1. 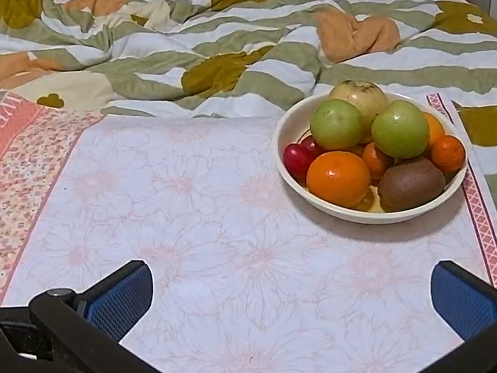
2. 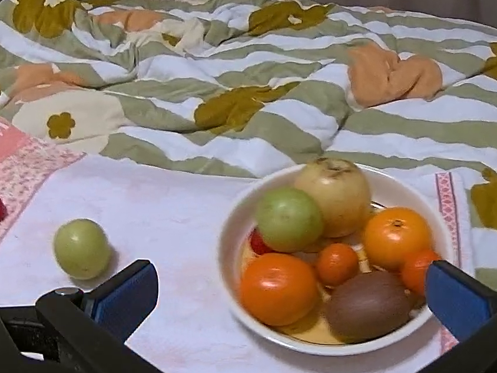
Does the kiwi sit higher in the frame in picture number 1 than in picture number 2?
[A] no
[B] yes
B
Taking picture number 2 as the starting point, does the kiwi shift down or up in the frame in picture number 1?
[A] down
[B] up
B
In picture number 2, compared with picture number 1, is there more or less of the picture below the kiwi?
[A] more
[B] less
B
